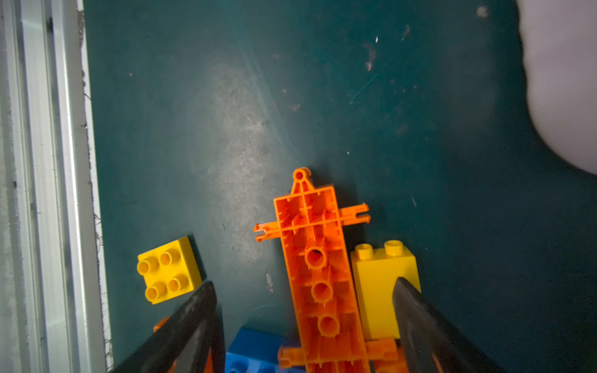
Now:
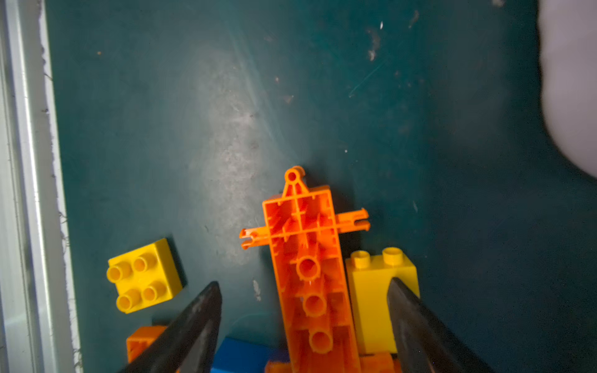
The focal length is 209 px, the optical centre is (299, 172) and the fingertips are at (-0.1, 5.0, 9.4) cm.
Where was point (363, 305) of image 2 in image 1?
[367, 293]
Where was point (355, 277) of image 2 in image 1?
[359, 267]
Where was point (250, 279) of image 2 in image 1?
[263, 273]
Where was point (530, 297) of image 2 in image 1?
[530, 287]
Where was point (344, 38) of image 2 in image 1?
[343, 52]
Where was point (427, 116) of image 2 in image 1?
[421, 118]
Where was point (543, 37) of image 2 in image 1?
[525, 43]
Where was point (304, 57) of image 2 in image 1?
[308, 71]
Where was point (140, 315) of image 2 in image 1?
[165, 305]
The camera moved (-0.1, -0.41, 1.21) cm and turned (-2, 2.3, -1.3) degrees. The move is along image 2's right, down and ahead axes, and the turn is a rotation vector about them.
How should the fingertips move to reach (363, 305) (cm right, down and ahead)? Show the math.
Match in image 1: (367, 293)
Lens distortion: small
With the camera's turn undone = (367, 293) rotated by (2, -2.3, 1.3) degrees = (354, 283)
Disparity in y = 283 - 305 = -22 px
Pixels from centre = 283 - 172 = 111 px
Depth = (focal length × move down - pixels from centre × move ahead) / disparity = (209 × (-0.41) - 111 × 1.21) / (-22) = (-85.69 - 134.31) / (-22) = -220 / (-22) = 10.0 cm
Right of the camera ≈ 3.0 cm
Down from the camera ≈ 6.0 cm
From the fingertips = (right, down, depth) - fingertips = (3.0, 6.0, 10.0) - (-0.1, 5.0, 9.4) = (3.1, 1.0, 0.6) cm
If I closed now, would that point be between the fingertips? maybe
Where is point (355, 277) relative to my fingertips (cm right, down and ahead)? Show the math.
Match in image 1: (359, 267)
Lens distortion: small
With the camera's turn undone = (359, 267) rotated by (2, -2.3, 1.3) degrees = (347, 259)
Disparity in y = 259 - 277 = -18 px
Pixels from centre = 259 - 172 = 87 px
Depth = (focal length × move down - pixels from centre × move ahead) / disparity = (209 × (-0.41) - 87 × 1.21) / (-18) = (-85.69 - 105.27) / (-18) = -190.96 / (-18) = 10.6 cm
Right of the camera ≈ 2.8 cm
Down from the camera ≈ 5.0 cm
From the fingertips = (right, down, depth) - fingertips = (2.8, 5.0, 10.6) - (-0.1, 5.0, 9.4) = (2.9, 0.0, 1.2) cm
If I closed now, would that point be between the fingertips? maybe
